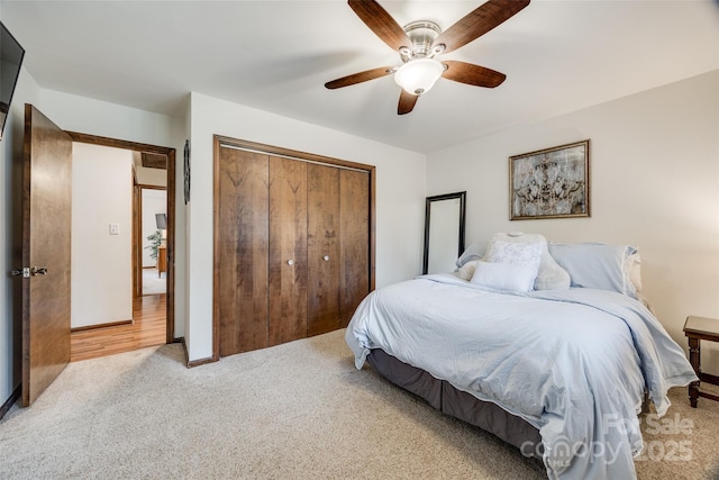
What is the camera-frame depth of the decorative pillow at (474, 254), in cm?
303.3
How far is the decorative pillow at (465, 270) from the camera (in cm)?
264.3
